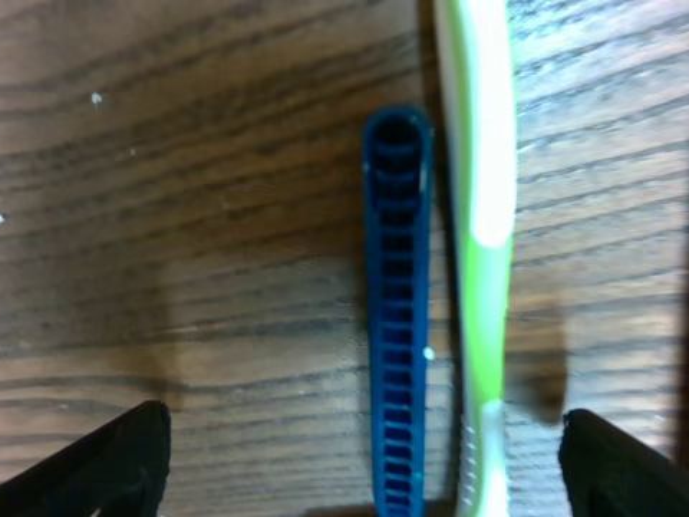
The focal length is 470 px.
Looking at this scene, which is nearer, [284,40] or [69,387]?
[284,40]

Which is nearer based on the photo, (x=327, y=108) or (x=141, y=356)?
(x=327, y=108)

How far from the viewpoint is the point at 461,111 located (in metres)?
0.072

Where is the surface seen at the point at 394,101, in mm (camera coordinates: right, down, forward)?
(8, -26, 78)

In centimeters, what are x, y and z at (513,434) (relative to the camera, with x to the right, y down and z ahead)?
(3.7, 3.9, 10.1)

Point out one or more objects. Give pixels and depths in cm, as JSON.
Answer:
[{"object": "blue comb", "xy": [396, 303], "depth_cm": 8.5}, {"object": "green toothbrush", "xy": [481, 216], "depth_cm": 7.7}]

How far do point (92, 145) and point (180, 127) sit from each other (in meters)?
0.017

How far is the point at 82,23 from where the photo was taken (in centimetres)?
7.8

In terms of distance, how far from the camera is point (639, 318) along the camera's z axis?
89 millimetres

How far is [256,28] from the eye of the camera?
76mm

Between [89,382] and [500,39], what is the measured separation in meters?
0.105

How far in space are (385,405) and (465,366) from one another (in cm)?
1.8

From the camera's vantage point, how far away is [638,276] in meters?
0.086

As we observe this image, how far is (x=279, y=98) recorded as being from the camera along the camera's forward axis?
0.261ft

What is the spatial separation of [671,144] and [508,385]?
5.5 cm

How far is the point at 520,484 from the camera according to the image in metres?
0.106

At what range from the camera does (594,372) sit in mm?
94
